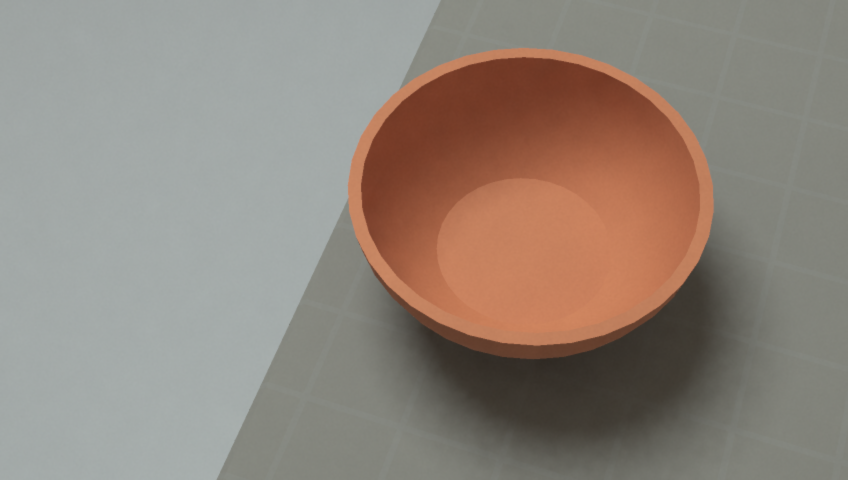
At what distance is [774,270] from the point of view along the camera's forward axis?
0.305 m

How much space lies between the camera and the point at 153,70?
5.048ft

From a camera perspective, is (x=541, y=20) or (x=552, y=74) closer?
(x=552, y=74)

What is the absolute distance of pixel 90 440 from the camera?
126.6 centimetres

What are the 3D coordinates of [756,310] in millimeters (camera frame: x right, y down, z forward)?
(80, 17, 299)

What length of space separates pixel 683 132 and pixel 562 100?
34 millimetres

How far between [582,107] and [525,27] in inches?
1.98

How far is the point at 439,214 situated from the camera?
0.310m

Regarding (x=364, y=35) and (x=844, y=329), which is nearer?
(x=844, y=329)

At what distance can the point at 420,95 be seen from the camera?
30.1 cm

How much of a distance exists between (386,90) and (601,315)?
1.244 m

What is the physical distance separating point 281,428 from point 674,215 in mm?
104

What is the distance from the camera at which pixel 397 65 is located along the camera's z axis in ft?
5.041

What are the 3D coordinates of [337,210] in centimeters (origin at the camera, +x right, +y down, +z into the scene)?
(-9.9, -3.4, 141.8)

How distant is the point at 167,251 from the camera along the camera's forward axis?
1.391 metres

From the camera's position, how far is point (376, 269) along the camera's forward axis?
271 millimetres

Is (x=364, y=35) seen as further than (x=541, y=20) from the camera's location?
Yes
